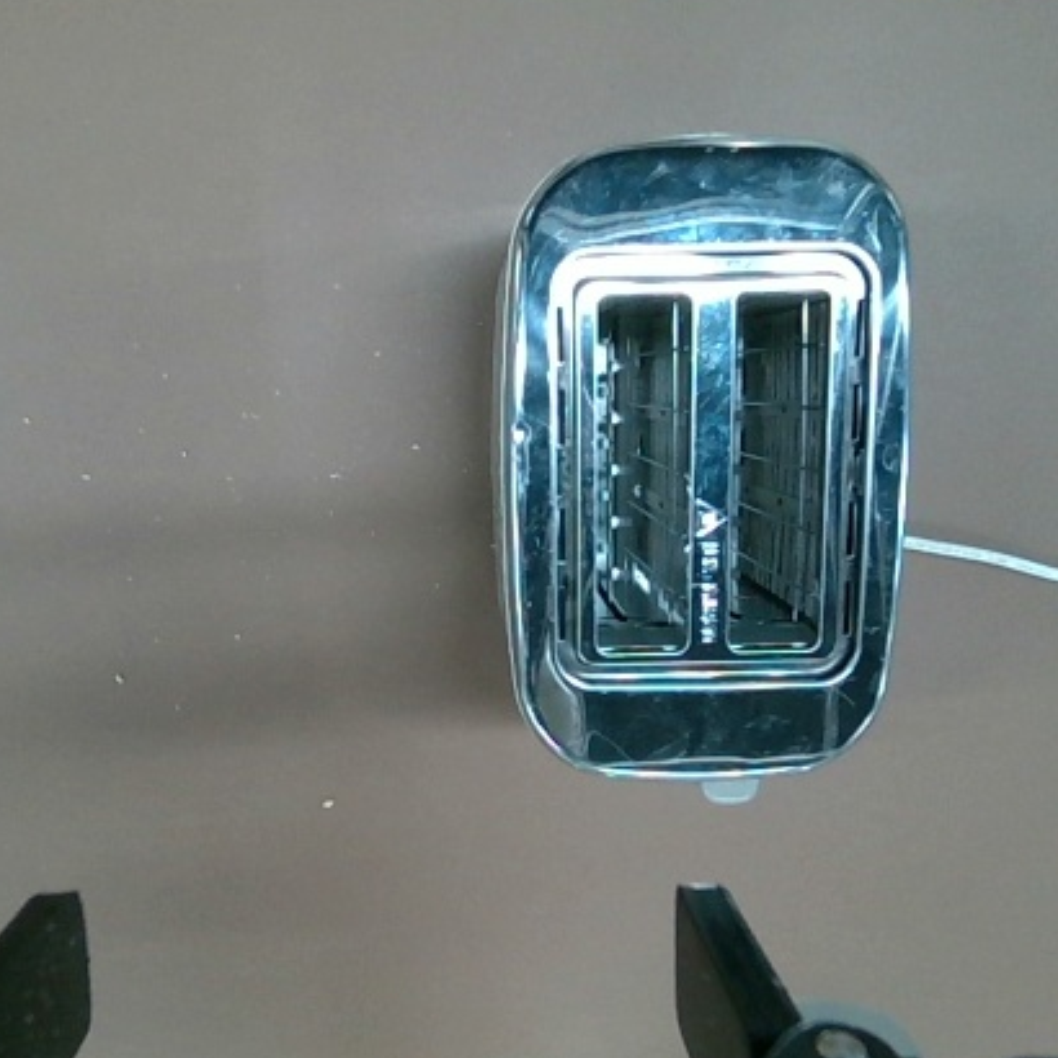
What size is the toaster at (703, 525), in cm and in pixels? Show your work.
Physical size ≈ 24.7 cm
Opposite edges: (703, 140), (703, 783)
Size in the image = 783 - 140 = 643 px
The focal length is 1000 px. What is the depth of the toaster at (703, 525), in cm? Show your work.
Depth = focal length · physical size / size in the image = 1000 · 24.7 / 643 = 38.4 cm
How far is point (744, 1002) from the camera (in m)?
0.115
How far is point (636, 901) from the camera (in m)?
0.597
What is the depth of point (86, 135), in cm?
53.2
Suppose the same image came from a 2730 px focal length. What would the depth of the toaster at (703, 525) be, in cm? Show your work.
Depth = focal length · physical size / size in the image = 2730 · 24.7 / 643 = 104.9 cm
